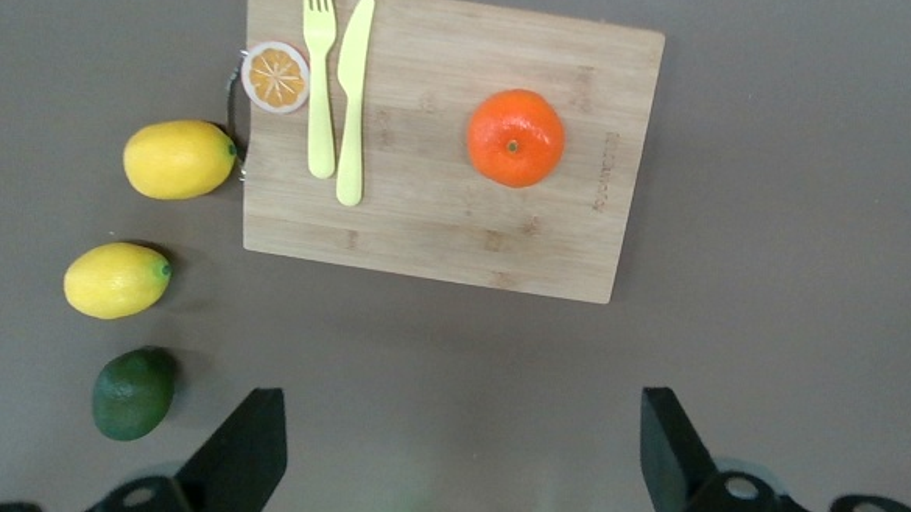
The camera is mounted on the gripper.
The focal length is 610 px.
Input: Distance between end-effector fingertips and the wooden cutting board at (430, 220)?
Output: Around 36.0cm
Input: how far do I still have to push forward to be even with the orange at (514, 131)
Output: Around 27.9cm
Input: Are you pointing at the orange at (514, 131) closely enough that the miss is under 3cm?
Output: No
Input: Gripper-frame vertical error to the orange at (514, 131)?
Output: 6.8cm up
